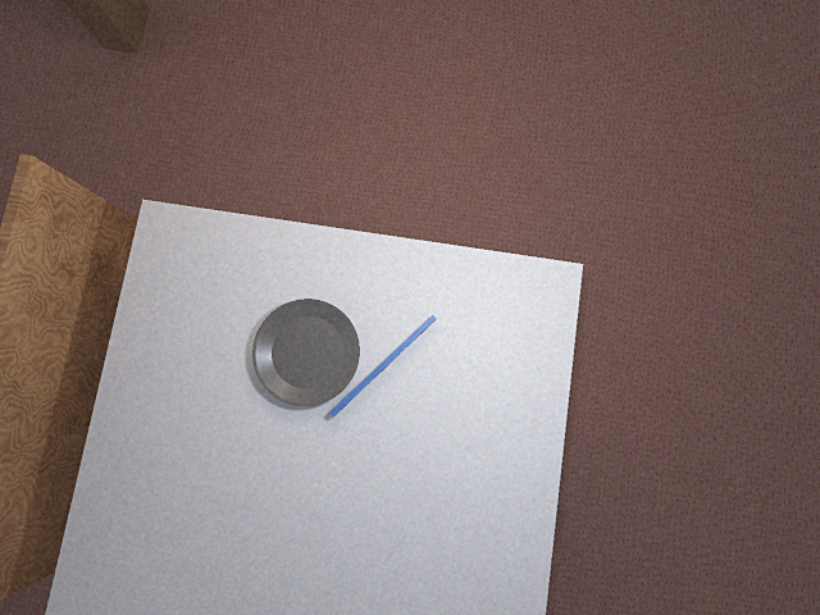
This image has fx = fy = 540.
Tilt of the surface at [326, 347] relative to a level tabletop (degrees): 0
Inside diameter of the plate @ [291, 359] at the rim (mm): 197
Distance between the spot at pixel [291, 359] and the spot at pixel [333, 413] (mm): 131
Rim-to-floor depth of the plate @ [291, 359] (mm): 15
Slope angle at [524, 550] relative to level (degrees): 0
